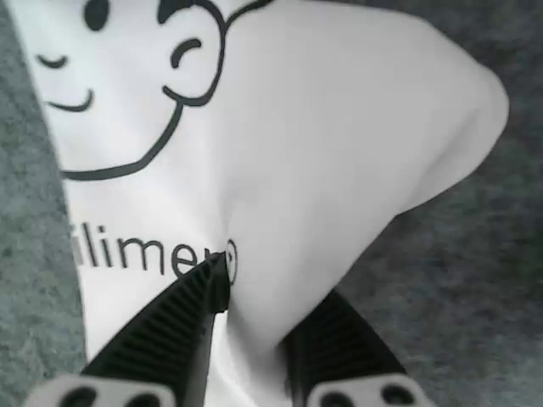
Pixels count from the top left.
Query: Measure how far the spot at pixel (147,256) and the spot at pixel (140,42) are from each other. Answer in millimeters. No need to be exact. Number only.
Result: 101
Query: closest to cam between the spot at pixel (417,199) and the spot at pixel (392,300)?
Result: spot at pixel (417,199)
Query: Between the spot at pixel (39,296) and the spot at pixel (392,300), what's the distance (millimeters)? No need to be exact. Number only.
Result: 176
